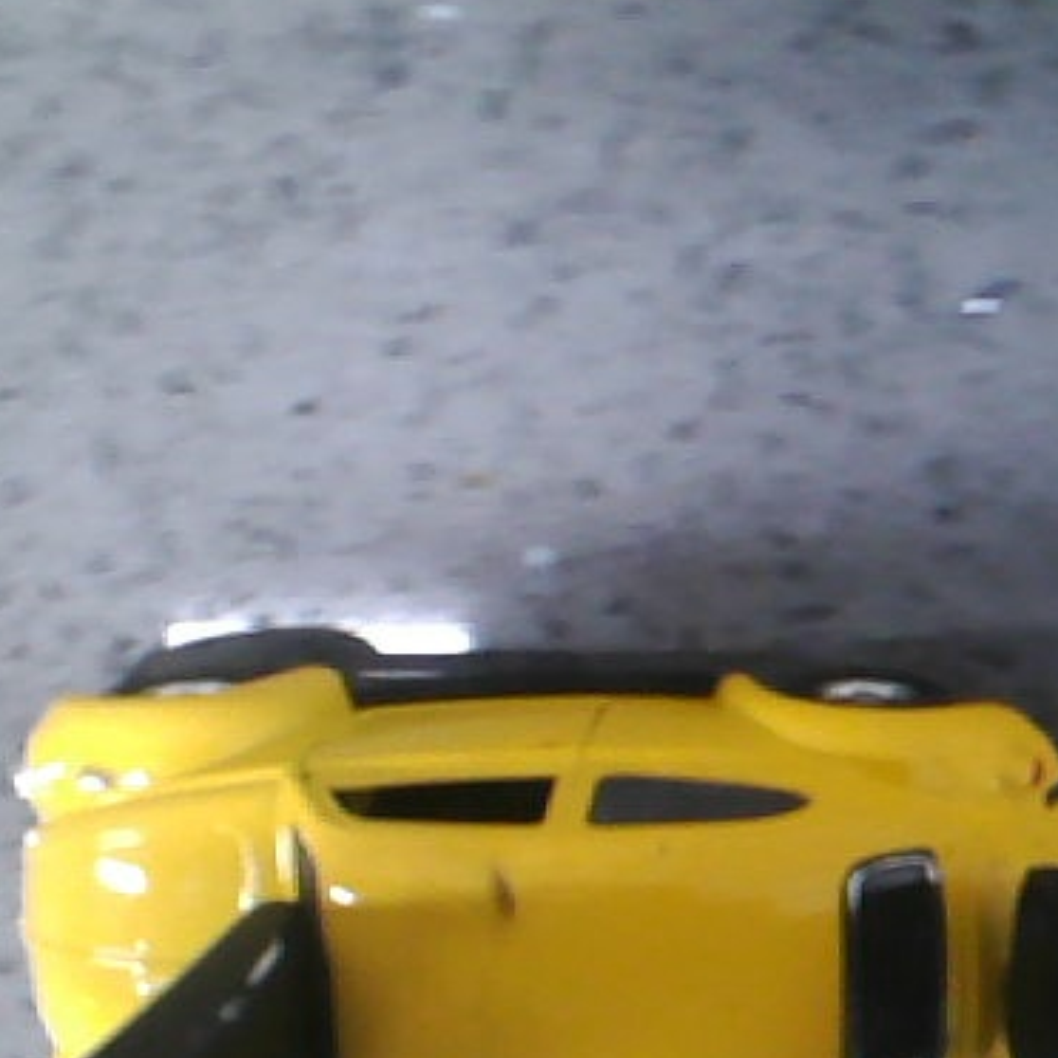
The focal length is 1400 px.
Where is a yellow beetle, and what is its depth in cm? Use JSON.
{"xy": [666, 925], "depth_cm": 10.8}
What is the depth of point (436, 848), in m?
0.110
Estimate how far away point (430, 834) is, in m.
0.110
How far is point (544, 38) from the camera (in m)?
0.138
